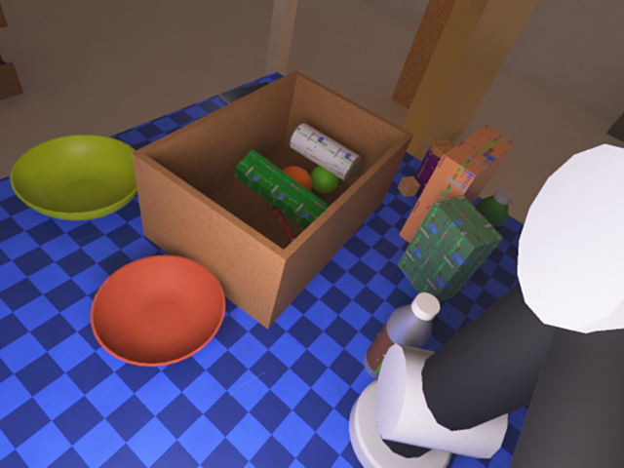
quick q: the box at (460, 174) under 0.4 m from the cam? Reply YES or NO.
NO.

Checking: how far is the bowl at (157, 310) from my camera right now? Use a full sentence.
In this image, the depth of the bowl at (157, 310) is roughly 0.589 m.

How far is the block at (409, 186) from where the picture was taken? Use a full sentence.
In camera coordinates, the block at (409, 186) has a depth of 0.854 m.

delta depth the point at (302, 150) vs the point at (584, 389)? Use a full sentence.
The range offset of the point at (302, 150) beyond the point at (584, 389) is 0.570 m.

